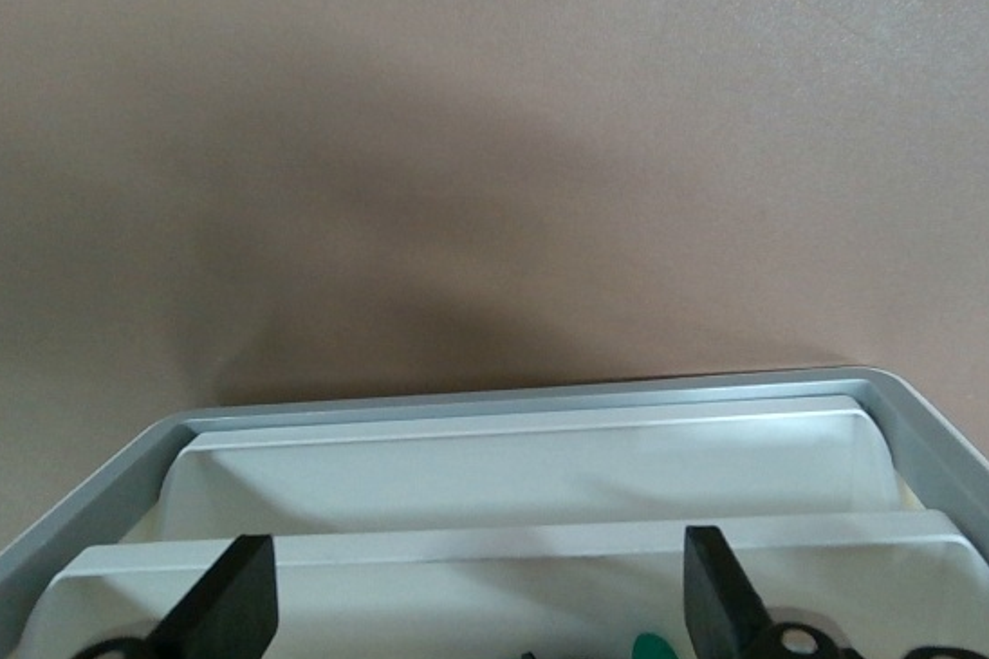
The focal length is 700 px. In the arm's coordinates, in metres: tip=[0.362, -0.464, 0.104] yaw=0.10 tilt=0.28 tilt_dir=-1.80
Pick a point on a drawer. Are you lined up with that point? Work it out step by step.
Drawer: pixel (526, 566)
Going straight down, the gripper lands at: (527, 347)
Gap right in the image ≈ 0.008 m
Gap up in the image ≈ -0.020 m
Image right, in the arm's axes = (cos(yaw), sin(yaw)) = (cos(0.10), sin(0.10)) = (0.995, 0.100)
Image up, in the arm's axes = (-sin(yaw), cos(yaw)) = (-0.100, 0.995)
Move = gap right × image right + gap up × image up = 0.008 × (0.995, 0.100) + (-0.020) × (-0.100, 0.995) = (0.010, -0.019) m
Target = tip + move = (0.362, -0.464) + (0.010, -0.019) = (0.372, -0.483) m
Length of the move = √(0.010² + (-0.019)²) = 0.021 m
Lined up (within 0.02 m)? 0.021 ≥ 0.02, so no
